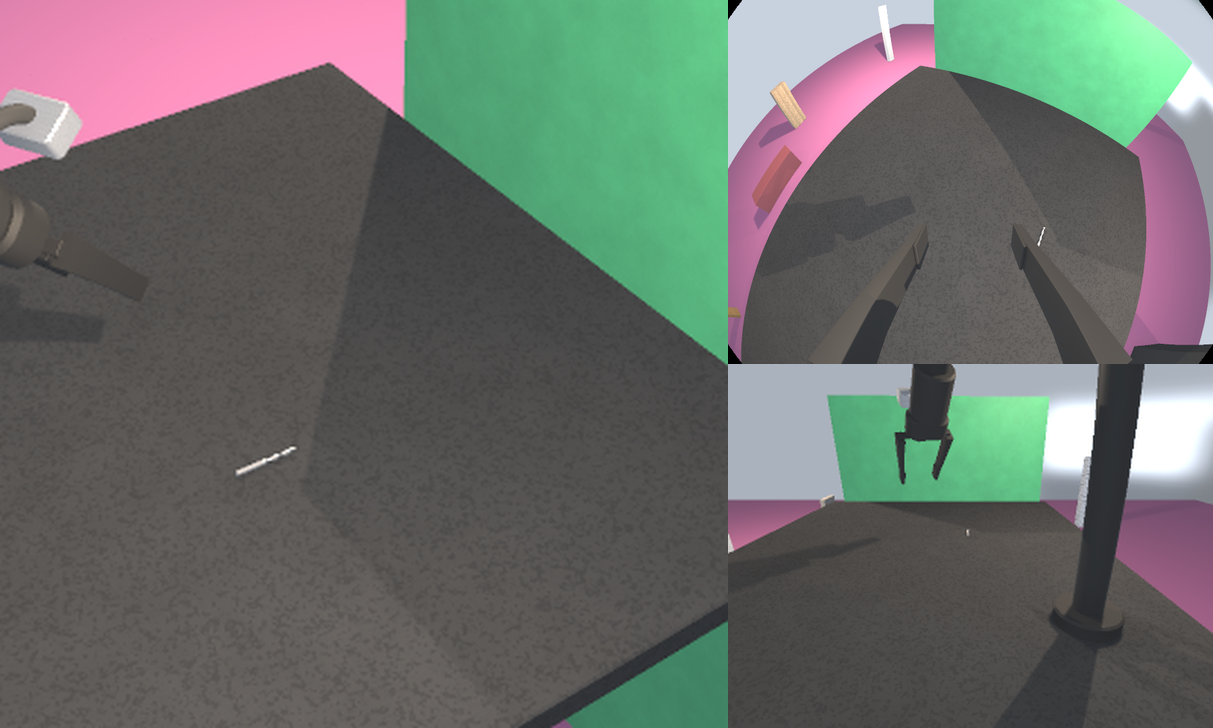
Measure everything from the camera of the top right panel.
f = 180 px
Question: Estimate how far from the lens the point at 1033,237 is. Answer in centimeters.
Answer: 29 centimeters

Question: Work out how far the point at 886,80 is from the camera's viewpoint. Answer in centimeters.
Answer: 196 centimeters

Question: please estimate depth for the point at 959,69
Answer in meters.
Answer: 0.62 meters

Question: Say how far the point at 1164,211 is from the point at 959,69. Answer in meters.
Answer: 2.69 meters

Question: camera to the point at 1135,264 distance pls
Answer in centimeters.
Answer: 26 centimeters

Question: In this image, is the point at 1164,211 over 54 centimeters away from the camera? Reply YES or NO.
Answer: YES

